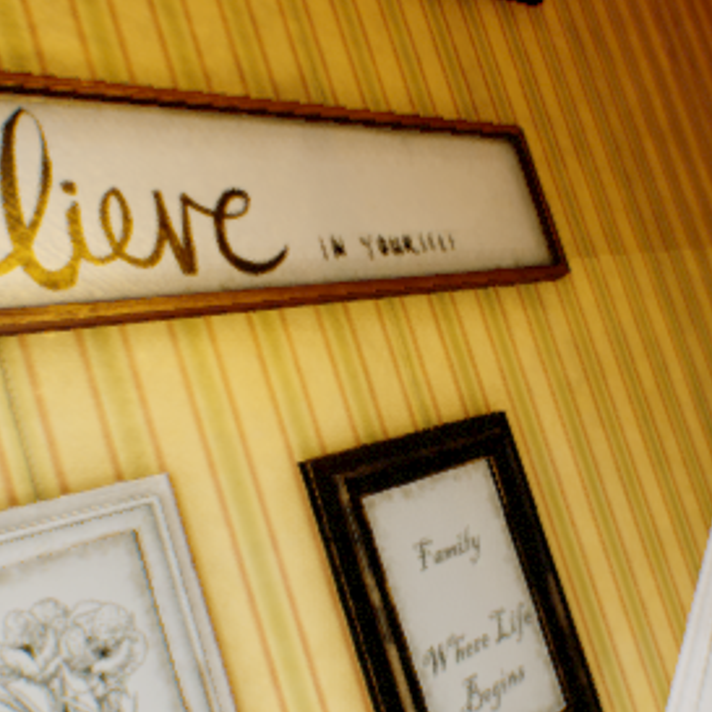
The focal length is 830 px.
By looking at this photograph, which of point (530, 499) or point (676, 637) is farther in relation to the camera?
point (676, 637)

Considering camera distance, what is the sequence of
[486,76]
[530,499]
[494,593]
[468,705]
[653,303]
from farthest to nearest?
[653,303] > [486,76] > [530,499] > [494,593] > [468,705]

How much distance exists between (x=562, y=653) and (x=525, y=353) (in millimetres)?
717

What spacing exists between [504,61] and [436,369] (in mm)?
1052

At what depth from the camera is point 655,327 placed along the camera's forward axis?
8.04ft

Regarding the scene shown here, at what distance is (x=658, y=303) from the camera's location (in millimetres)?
2501

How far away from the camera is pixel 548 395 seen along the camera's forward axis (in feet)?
6.73

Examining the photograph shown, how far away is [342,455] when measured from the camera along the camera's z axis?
1.58 metres

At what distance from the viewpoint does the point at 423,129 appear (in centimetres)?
202

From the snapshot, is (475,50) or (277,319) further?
(475,50)

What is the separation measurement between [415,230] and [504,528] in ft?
2.28

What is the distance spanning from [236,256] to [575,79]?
5.00 ft

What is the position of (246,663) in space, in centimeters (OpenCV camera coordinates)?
(-18, 51, 137)

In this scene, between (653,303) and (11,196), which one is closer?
(11,196)

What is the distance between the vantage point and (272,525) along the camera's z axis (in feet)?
4.85

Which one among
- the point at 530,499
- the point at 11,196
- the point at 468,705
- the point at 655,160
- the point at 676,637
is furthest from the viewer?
the point at 655,160

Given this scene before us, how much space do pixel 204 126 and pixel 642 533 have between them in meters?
1.44

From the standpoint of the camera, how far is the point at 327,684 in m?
1.44

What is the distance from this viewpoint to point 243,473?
4.86 feet

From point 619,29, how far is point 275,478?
2203 millimetres

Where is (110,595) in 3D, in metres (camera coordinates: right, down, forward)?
(-0.36, 0.36, 1.27)

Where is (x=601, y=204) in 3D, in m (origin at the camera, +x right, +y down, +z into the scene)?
(0.74, -0.45, 2.48)

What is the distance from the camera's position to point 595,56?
2.74 metres
